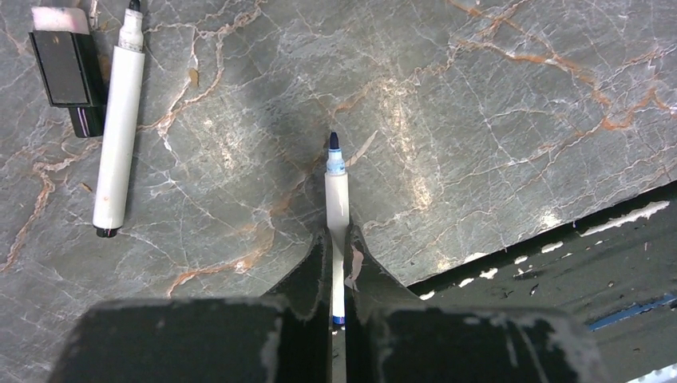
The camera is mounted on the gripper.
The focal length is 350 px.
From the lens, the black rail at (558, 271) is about 17.5 centimeters away.
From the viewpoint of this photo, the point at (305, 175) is 14.2 centimeters away.
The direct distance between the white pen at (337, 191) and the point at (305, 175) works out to 1.6 centimeters.
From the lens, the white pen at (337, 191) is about 13.4 centimeters away.
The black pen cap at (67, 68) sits 10.7 centimeters from the camera.
